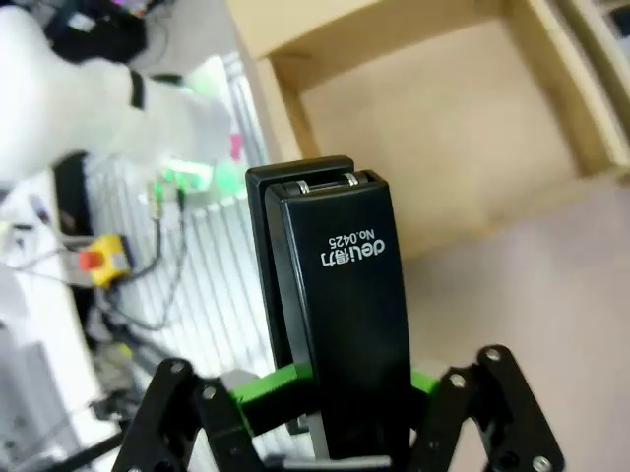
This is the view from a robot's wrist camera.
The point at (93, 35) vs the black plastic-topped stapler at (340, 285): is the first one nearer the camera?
No.

